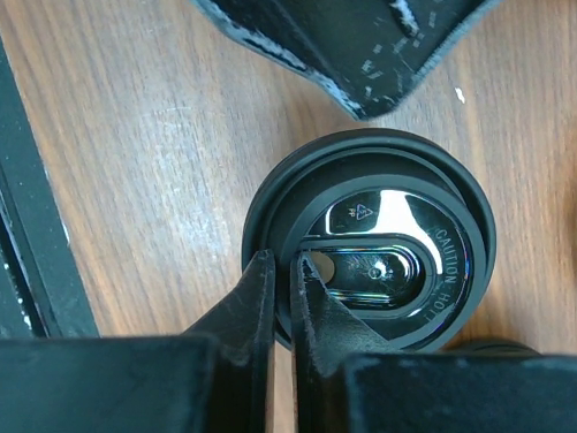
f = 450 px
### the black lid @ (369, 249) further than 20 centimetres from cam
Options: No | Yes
No

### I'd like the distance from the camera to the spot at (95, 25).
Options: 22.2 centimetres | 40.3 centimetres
22.2 centimetres

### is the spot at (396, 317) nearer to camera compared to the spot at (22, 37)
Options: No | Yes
Yes

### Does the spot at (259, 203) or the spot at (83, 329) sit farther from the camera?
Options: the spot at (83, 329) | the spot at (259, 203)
the spot at (83, 329)

